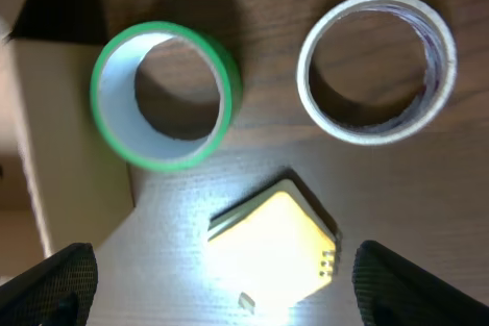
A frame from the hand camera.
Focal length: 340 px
1. What is the forward (approach-axis) distance from the jaw tips to the roll at [394, 3]? (in centimetres) Digits only.
13.9
2. With a tolerance of 5 centimetres, is the gripper pointed at the notepad?
No.
3. In the wrist-mounted camera's frame, is an up or a down shift needed to point at the roll at [394, 3]?
up
